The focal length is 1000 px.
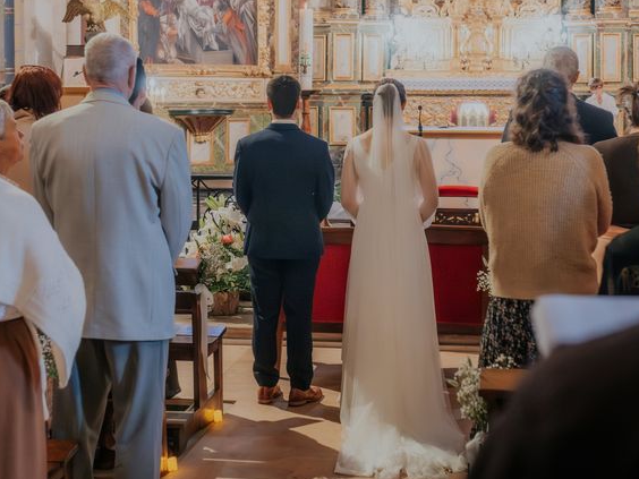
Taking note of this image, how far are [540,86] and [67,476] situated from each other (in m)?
2.13

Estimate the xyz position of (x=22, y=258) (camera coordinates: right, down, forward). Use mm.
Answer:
(-759, 49, 2544)

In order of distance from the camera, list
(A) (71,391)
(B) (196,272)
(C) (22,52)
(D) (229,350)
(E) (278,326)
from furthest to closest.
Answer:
(C) (22,52)
(D) (229,350)
(E) (278,326)
(B) (196,272)
(A) (71,391)

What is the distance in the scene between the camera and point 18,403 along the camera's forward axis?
103 inches

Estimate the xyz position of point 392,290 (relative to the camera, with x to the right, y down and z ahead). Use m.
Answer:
(0.35, 0.24, 4.78)

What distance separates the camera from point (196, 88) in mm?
12726

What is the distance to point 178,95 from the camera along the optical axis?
12.7m

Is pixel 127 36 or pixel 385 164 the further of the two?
pixel 127 36

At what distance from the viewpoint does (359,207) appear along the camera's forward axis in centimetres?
492

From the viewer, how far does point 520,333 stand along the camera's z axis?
12.4 ft

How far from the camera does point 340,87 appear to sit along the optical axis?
12.6 meters

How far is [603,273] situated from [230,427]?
2843mm

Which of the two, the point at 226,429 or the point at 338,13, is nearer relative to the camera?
the point at 226,429

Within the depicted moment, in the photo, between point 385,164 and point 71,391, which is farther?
point 385,164

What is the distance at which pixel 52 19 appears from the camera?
12.5 meters

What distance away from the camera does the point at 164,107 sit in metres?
12.6

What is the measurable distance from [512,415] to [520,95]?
3185mm

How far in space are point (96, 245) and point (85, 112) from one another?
457mm

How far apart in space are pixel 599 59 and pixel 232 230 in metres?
6.59

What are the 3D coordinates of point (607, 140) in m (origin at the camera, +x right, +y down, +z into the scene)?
(1.26, -0.43, 4.35)

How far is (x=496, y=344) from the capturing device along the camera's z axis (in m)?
3.83

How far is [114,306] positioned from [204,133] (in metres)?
4.65

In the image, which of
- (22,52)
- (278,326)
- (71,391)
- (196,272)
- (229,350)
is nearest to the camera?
(71,391)
